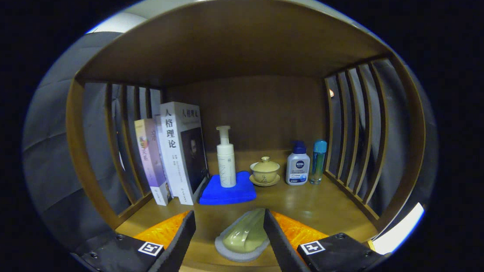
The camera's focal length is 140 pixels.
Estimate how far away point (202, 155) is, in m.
0.407
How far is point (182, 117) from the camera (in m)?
0.280
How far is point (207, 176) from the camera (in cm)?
44.0
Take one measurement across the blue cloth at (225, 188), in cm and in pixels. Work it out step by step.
Real span ≈ 12.3 cm
Endpoints: (203, 192), (253, 185)
Span in the image = sqrt((253 - 203)^2 + (192 - 185)^2) = 50 px
